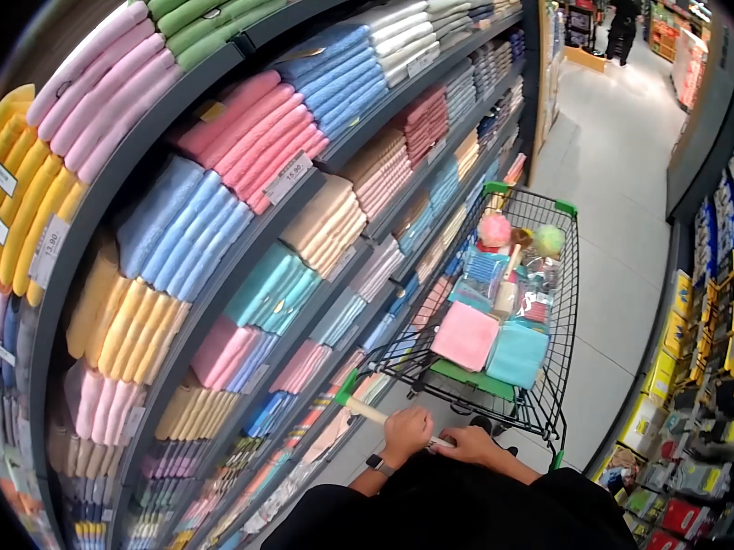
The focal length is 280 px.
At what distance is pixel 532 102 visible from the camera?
1172 millimetres

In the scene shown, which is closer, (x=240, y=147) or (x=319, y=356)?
(x=240, y=147)

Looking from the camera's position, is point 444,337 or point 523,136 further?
point 523,136

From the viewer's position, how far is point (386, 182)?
0.702 meters

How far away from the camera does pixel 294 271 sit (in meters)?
0.593

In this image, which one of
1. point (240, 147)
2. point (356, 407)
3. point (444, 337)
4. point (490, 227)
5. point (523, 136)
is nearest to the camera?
point (240, 147)

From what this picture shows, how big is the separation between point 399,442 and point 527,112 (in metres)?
1.699

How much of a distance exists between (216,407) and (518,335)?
90.5 centimetres

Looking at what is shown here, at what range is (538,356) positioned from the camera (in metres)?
0.746

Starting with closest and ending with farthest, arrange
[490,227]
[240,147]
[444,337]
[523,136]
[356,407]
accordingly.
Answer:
[240,147], [356,407], [444,337], [490,227], [523,136]

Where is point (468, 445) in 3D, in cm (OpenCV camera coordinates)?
(18.9, 32.2, 44.0)

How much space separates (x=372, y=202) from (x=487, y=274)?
0.518m

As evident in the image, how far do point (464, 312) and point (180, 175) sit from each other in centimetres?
84.0

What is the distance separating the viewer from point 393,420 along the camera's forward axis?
1.695ft

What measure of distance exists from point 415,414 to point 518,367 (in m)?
0.469

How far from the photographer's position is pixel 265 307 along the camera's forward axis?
0.578 meters

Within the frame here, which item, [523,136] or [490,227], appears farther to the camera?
[523,136]

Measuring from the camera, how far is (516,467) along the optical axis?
0.372 m

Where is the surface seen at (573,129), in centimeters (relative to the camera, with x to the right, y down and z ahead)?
(177.3, -130.7, 172.3)

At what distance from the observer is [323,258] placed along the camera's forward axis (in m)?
0.661

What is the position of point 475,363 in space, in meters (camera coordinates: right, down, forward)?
(0.341, 0.279, 0.816)

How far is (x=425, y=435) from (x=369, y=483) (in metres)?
0.149

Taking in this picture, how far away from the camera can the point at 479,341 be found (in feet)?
2.709
